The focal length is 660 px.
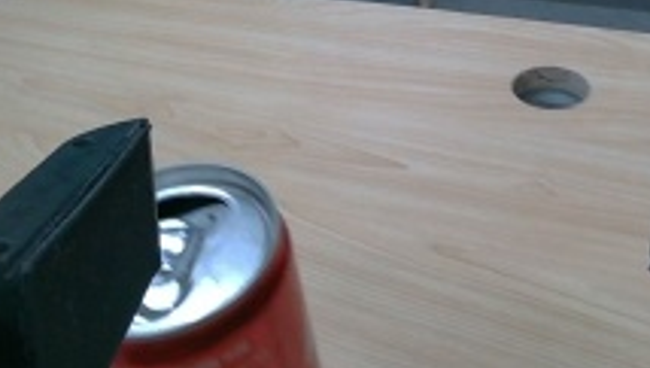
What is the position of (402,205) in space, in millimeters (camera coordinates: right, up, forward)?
(44, -11, 372)

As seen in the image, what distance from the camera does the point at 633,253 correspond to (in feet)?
1.06

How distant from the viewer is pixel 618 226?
0.34 meters

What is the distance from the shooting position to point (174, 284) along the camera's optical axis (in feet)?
0.50

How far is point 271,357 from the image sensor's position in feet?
0.53

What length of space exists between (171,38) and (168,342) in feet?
1.47

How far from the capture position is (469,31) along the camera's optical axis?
49.8cm

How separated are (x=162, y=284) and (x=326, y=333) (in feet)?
0.57

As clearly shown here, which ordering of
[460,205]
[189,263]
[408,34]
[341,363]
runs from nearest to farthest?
1. [189,263]
2. [341,363]
3. [460,205]
4. [408,34]

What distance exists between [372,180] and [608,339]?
15.4 centimetres

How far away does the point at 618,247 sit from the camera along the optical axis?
328 millimetres

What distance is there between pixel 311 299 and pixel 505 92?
0.20 meters

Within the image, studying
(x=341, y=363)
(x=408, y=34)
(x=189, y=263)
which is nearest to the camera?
(x=189, y=263)

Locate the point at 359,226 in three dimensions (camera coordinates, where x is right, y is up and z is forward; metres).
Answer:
(0.020, -0.022, 0.365)

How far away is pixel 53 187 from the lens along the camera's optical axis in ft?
0.26

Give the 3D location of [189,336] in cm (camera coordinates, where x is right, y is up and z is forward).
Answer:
(-2.9, -3.2, 14.6)

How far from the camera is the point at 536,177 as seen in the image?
37.3cm

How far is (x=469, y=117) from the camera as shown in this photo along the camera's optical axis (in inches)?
16.57

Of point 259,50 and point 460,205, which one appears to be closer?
point 460,205

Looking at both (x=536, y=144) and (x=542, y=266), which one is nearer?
(x=542, y=266)

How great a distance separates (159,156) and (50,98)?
0.13 metres

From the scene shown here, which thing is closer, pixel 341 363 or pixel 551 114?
pixel 341 363

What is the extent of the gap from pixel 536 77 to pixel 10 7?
0.51 m
